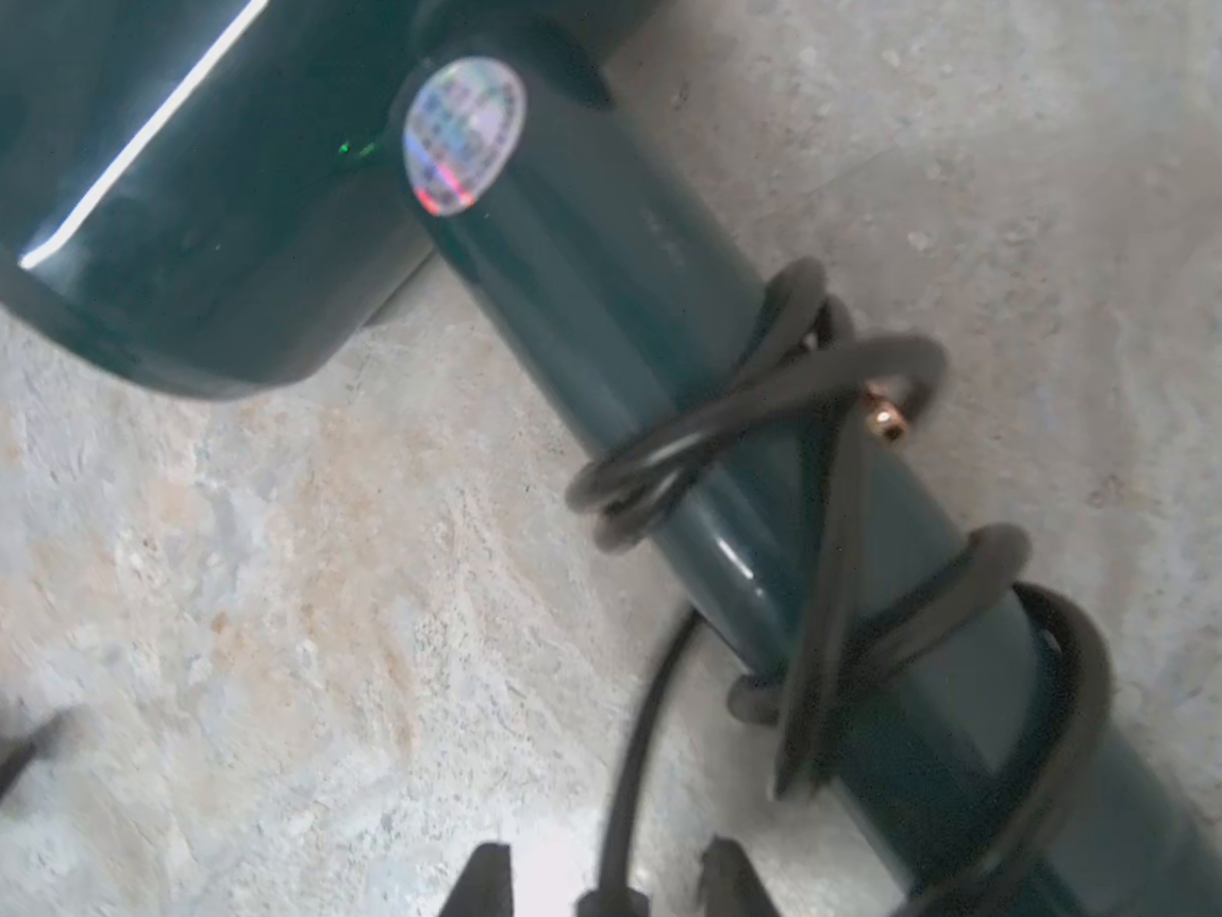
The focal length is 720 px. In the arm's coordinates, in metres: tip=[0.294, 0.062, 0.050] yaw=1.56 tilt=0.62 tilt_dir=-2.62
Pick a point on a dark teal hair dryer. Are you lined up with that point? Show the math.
Dark teal hair dryer: at (269, 20)
Where the gripper would land, going straight down: (682, 773)
Gap right in the picture ≈ -0.035 m
Gap up in the picture ≈ 0.102 m
Picture right, in the arm's axes = (cos(yaw), sin(yaw)) = (cos(1.56), sin(1.56)) = (0.011, 1.000)
Picture up, in the arm's axes = (-sin(yaw), cos(yaw)) = (-1.000, 0.011)
Move = gap right × picture right + gap up × picture up = -0.035 × (0.011, 1.000) + 0.102 × (-1.000, 0.011) = (-0.102, -0.034) m
New position = tip + move = (0.294, 0.062) + (-0.102, -0.034) = (0.192, 0.028) m
Length of the move = √((-0.102)² + (-0.034)²) = 0.108 m
Lined up (within 0.02 m)? 0.108 ≥ 0.02, so no
